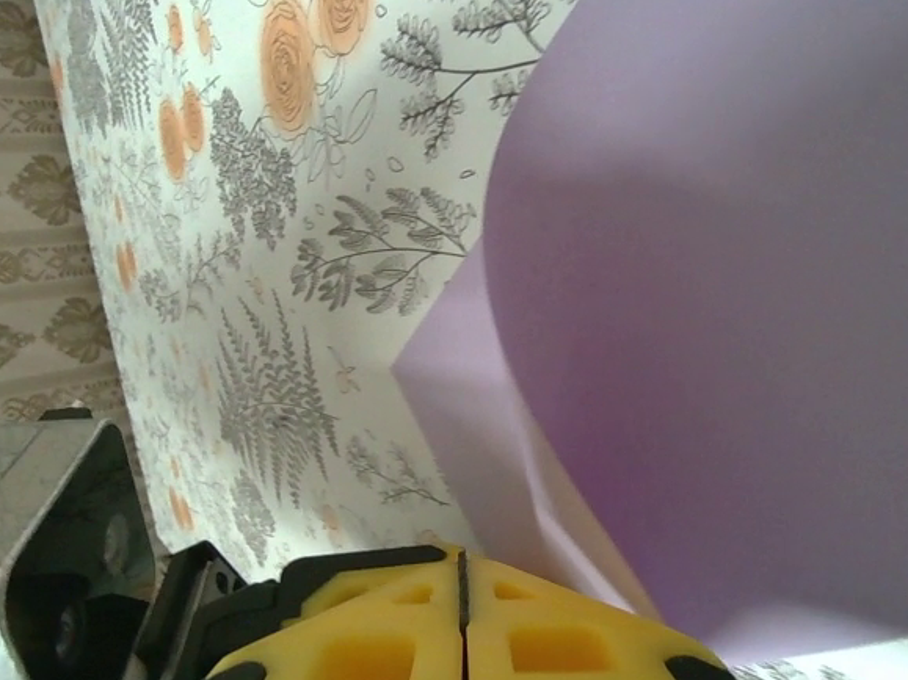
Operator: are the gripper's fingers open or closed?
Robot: closed
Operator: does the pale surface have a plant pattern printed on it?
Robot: yes, it does
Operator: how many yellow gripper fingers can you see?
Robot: two
Operator: what move, relative to the hand itself, reaches the spot at (734, 264)
Answer in cm. Answer in JSON. Count right and up and forward as positive.
Robot: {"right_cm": 4.2, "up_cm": 4.5, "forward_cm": 2.2}
